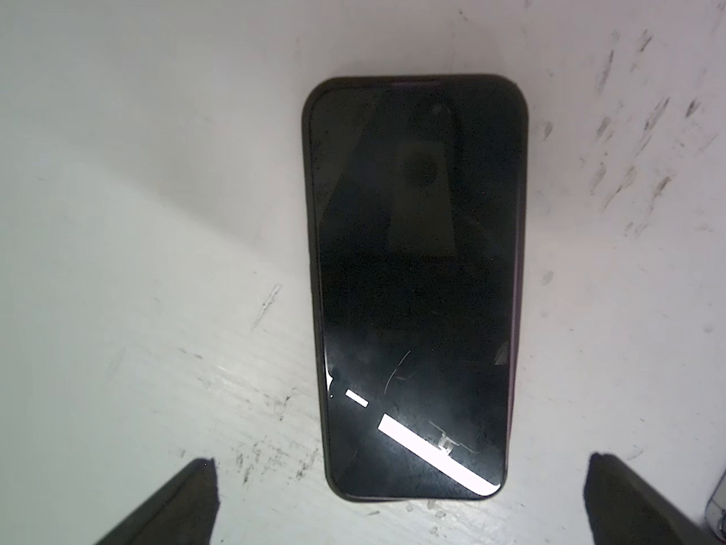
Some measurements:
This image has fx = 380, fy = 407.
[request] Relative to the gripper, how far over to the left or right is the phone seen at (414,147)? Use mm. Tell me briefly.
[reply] 3 mm to the right, roughly.
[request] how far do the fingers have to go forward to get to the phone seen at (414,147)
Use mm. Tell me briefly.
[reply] Looks like 68 mm.
